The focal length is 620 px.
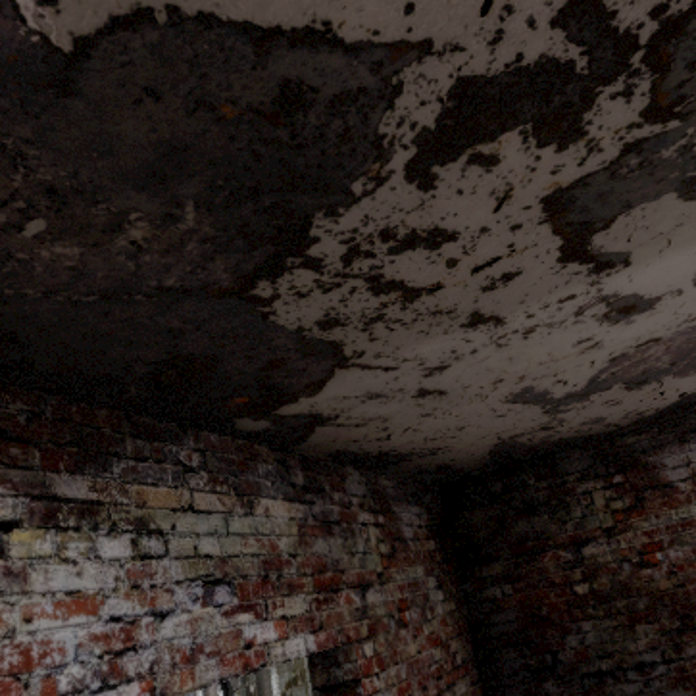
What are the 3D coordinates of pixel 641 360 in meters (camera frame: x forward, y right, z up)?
(2.94, 1.47, -0.07)

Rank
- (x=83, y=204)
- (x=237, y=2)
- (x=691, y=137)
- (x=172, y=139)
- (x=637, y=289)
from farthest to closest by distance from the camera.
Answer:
(x=637, y=289), (x=691, y=137), (x=83, y=204), (x=172, y=139), (x=237, y=2)

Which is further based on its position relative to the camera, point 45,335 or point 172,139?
point 45,335

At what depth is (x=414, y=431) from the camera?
11.1 feet

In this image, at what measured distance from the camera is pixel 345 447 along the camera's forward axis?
3.40 metres

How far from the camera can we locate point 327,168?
1.31 meters

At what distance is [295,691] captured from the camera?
172ft

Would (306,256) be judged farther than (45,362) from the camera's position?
No

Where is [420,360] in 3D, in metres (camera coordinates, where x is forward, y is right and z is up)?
(2.40, 0.29, -0.05)

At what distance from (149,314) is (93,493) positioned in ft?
2.41

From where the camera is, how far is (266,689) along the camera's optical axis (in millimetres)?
29568

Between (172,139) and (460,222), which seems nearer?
(172,139)

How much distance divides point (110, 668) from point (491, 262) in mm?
1683

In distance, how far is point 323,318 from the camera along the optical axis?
6.33 feet

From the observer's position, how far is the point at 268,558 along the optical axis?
277 cm

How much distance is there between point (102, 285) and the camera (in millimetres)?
1573

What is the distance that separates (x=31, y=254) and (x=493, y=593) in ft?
14.4

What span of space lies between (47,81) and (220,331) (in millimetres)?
934

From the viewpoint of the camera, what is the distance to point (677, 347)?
285 cm

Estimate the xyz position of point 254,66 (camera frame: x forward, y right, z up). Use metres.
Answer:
(1.07, -0.15, 0.46)

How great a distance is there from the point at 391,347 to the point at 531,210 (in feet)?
2.64

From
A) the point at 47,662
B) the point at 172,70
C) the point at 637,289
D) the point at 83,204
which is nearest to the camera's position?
the point at 172,70

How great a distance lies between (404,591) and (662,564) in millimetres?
1980
